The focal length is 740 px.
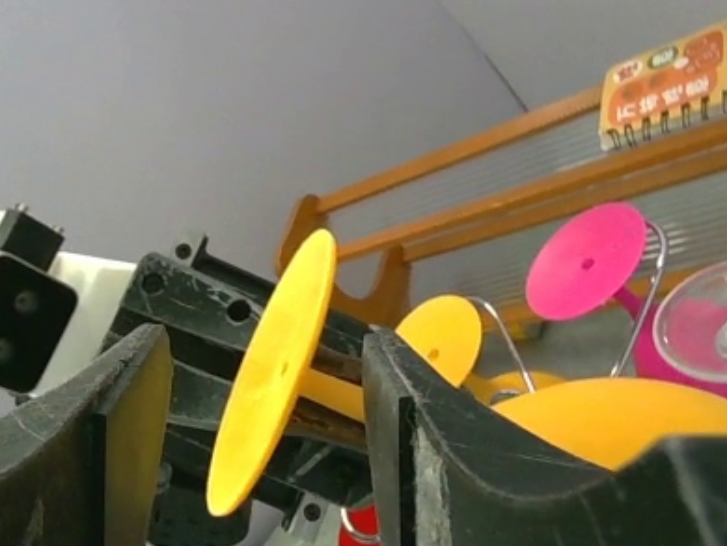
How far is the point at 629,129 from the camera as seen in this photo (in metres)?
0.513

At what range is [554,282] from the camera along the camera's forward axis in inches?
16.39

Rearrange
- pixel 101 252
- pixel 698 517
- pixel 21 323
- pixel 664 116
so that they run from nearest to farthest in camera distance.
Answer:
pixel 698 517, pixel 21 323, pixel 664 116, pixel 101 252

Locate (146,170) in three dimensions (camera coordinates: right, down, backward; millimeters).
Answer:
(-242, -114, -796)

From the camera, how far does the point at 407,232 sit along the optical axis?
621 millimetres

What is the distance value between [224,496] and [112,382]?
0.084 m

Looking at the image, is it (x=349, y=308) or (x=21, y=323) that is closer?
(x=21, y=323)

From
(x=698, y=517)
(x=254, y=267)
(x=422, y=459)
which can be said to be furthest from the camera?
(x=254, y=267)

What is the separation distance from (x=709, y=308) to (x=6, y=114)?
663 millimetres

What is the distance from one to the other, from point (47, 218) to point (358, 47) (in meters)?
0.426

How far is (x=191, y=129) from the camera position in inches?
32.04

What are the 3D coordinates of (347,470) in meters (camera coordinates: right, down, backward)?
(-0.005, 0.063, -0.236)

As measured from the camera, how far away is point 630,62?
55.0 centimetres

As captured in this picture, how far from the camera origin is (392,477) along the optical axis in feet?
0.369

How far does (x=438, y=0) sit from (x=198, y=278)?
2.669 ft

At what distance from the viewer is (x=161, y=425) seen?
0.463 ft

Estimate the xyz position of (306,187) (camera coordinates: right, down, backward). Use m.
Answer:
(-0.071, -0.106, -0.902)

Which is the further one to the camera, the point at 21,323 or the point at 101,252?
the point at 101,252

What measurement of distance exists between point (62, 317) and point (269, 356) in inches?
3.62

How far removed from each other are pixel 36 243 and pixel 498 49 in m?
0.836

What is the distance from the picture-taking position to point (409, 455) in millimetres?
99

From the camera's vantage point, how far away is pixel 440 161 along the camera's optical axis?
0.662 m

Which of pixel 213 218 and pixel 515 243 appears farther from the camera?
pixel 213 218
